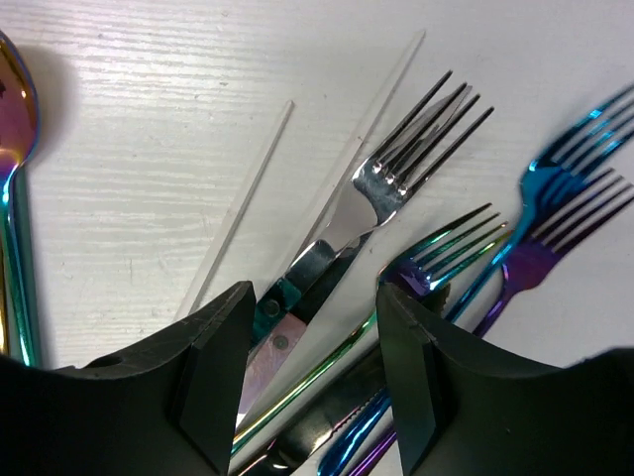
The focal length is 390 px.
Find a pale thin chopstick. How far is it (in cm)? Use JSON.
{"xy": [338, 176], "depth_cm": 16.3}
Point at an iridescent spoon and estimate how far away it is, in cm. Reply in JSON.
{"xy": [18, 98], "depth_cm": 14.4}
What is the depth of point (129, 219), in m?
0.161
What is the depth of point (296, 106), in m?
0.158
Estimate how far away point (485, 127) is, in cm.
16.4
